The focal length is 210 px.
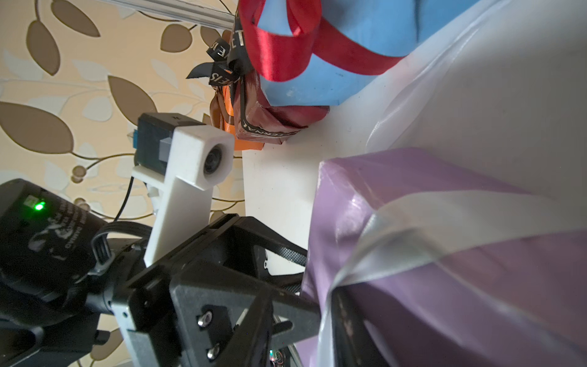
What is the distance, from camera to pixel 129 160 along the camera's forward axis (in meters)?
0.623

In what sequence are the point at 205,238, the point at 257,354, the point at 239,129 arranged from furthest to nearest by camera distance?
the point at 239,129 → the point at 205,238 → the point at 257,354

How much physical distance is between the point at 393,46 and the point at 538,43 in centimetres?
5.8

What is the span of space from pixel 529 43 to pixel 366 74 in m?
0.075

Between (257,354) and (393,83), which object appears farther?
(393,83)

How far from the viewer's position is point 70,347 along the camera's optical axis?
17.3cm

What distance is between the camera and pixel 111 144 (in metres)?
0.602

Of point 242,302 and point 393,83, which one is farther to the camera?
point 393,83

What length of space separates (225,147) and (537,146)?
144 mm

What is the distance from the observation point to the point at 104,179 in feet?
1.975

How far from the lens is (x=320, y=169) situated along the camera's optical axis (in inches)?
3.84

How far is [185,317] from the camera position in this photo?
0.368ft

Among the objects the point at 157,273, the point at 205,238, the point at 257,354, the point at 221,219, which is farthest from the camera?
the point at 221,219

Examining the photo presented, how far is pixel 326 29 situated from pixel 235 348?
0.129 m

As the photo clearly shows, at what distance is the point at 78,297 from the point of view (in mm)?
165

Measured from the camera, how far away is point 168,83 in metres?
0.647

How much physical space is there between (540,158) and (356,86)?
108 mm

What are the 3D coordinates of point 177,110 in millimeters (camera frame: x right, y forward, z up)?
(-370, 666, 217)

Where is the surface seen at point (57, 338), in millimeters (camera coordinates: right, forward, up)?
(-180, 165, -110)

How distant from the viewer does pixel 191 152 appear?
107mm

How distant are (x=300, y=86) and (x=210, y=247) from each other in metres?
0.122

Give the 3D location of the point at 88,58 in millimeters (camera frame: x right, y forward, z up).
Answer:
(-549, 564, 311)

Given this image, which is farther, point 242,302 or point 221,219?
point 221,219
